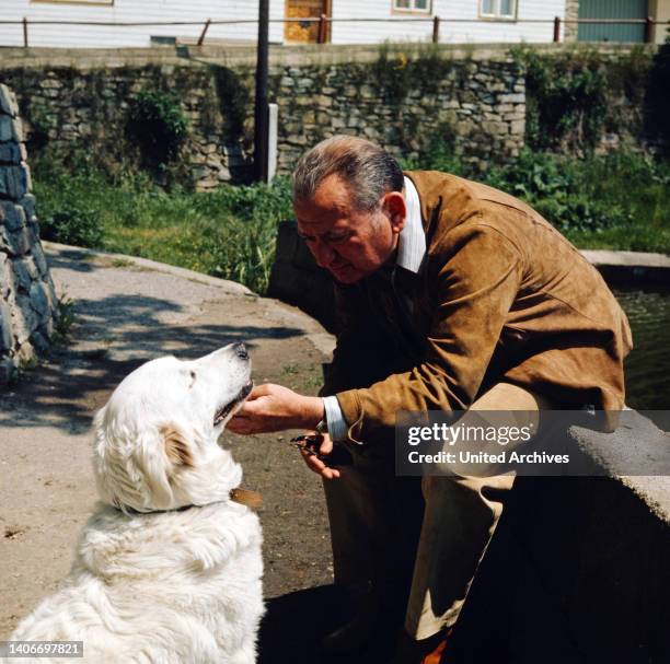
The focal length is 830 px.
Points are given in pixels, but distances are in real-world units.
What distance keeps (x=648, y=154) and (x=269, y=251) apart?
43.1ft

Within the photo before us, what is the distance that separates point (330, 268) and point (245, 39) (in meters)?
20.3

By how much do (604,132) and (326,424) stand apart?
62.0ft

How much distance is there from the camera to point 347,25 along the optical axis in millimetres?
22391

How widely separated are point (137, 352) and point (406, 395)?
4849 mm

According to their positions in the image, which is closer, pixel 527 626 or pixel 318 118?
pixel 527 626

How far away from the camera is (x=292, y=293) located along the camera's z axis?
29.6 ft

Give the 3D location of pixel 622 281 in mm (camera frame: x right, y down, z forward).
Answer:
(3544, -621, 10203)

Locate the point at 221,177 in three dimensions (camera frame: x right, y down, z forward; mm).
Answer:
(-2439, -3323, 17812)

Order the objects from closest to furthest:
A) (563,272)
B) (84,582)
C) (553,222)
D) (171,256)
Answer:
(84,582) → (563,272) → (171,256) → (553,222)

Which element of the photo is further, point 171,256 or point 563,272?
point 171,256

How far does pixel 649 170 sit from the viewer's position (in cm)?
1828

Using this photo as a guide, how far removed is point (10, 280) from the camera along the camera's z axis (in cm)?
631

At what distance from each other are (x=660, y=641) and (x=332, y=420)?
3.88 feet

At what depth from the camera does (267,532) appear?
4223mm

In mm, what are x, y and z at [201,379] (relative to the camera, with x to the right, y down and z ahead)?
(-451, 160, 2807)

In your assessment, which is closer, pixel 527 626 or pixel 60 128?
pixel 527 626

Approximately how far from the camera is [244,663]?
2674mm

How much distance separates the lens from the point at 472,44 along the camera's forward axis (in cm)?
1920

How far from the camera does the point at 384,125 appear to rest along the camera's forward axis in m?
18.8

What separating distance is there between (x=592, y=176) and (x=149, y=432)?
55.6ft

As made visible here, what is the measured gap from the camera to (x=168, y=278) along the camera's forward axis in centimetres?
966

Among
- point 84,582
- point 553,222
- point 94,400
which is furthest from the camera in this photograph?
point 553,222
